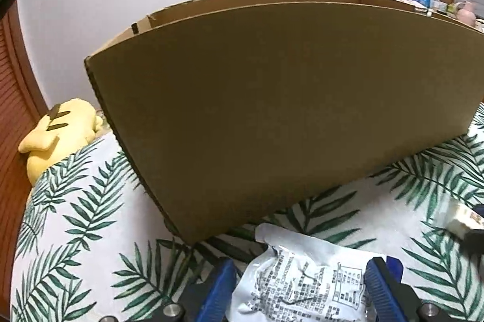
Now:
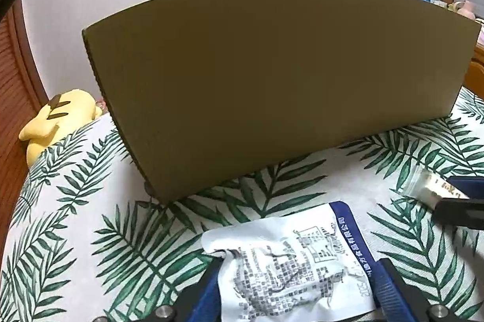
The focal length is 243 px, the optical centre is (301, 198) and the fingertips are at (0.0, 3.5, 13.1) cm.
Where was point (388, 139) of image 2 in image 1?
[414, 165]
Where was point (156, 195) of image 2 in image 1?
[179, 233]
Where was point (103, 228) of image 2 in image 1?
[123, 269]
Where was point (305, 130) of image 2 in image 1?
[329, 164]
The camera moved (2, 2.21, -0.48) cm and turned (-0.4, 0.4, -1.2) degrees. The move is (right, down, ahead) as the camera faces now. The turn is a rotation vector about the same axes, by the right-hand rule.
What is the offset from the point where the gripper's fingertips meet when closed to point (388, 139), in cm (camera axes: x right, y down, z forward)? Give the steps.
In image 1: (414, 165)
Lens distortion: noticeable, but triangulation still works here
With the camera's turn undone = (414, 165) rotated by (0.4, -0.4, 1.2) degrees = (413, 166)
Shift in y = 166 - 139 = 27 px
Pixels from centre = 166 - 198 = -32 px
Depth = (focal length * move down - pixels from centre * move ahead) / shift = (243 * 2.21 - (-32) * (-0.48)) / 27 = (537.03 - 15.36) / 27 = 521.67 / 27 = 19.3 cm
Right of the camera ≈ 7.4 cm
Down from the camera ≈ -5.0 cm
From the fingertips = (right, down, depth) - fingertips = (7.4, -5.0, 19.3) - (0.0, 3.5, 13.1) = (7.4, -8.5, 6.2) cm
Between the fingers? no
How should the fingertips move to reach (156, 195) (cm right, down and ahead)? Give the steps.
In image 1: (179, 233)
Lens distortion: too large to triangulate
Depth by eye ≈ 13.1 cm
Right of the camera ≈ -9.0 cm
Down from the camera ≈ -0.2 cm
From the fingertips = (right, down, depth) - fingertips = (-9.0, -0.2, 13.1) - (0.0, 3.5, 13.1) = (-9.0, -3.7, 0.0) cm
Between the fingers? no
